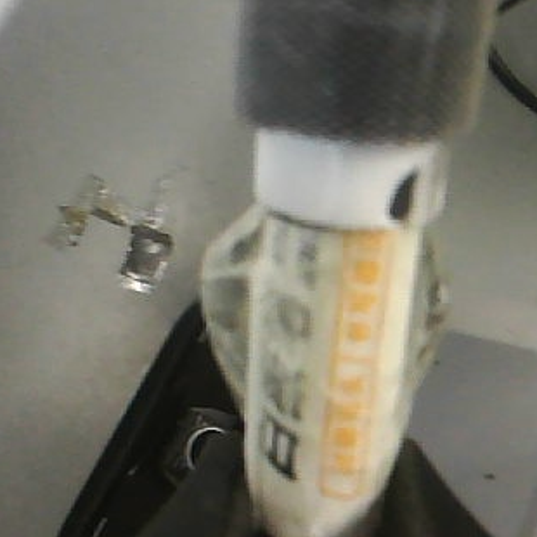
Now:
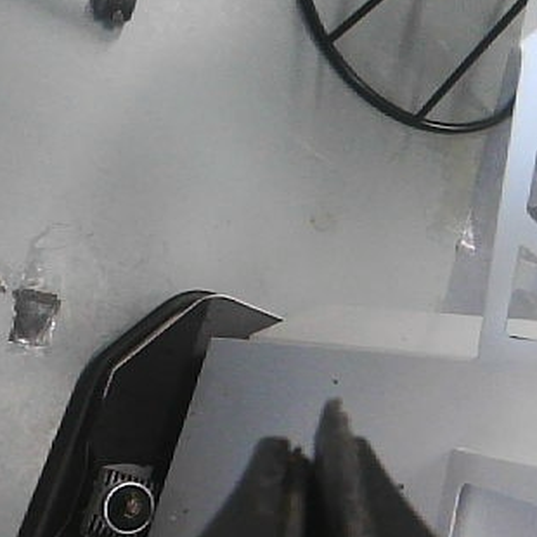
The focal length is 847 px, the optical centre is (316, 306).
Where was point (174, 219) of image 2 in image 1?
hidden
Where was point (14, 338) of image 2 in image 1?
[125, 272]
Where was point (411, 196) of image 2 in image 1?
[533, 192]
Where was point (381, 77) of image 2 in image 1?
[523, 65]
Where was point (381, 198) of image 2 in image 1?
[503, 189]
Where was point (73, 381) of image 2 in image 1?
[172, 322]
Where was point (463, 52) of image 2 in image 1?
out of view
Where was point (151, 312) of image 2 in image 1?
hidden
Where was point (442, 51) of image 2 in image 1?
out of view
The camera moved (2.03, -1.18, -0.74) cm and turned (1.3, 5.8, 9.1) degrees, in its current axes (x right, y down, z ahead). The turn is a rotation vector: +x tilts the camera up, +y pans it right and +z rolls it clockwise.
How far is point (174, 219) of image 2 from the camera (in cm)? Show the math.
Match in image 1: hidden, so can't triangulate
Depth by eye: about 112.6 cm
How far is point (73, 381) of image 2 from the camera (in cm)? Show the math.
Match in image 1: (172, 322)
Lens distortion: small
Without the rotation = (172, 322) rotated by (-1.3, -5.8, -9.1) degrees = (88, 372)
Shift in x = 88 - 73 = 15 px
Pixels from centre = 88 - 316 = -228 px
Depth = (focal length * move right - pixels from centre * move ahead) / shift = (847 * 2.03 - (-228) * (-0.74)) / 15 = (1719.41 - 168.72) / 15 = 1550.69 / 15 = 103.4 cm
